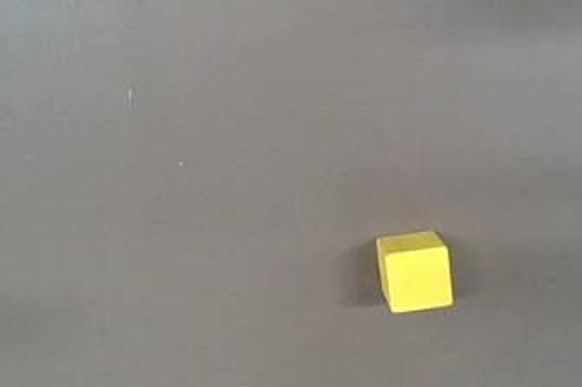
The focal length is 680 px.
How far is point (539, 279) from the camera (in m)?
0.581
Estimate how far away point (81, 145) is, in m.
0.548
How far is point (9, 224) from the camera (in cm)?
56.2
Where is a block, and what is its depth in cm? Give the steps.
Pixel: (413, 258)
Edges: (410, 235), (420, 309)
Size in pixels = √((420 − 410)² + (309 − 235)²) = 75 px
Real size ≈ 6.0 cm
Distance from the camera = focal length × real size / size in pixels = 680 × 6.0 / 75 = 54.4 cm
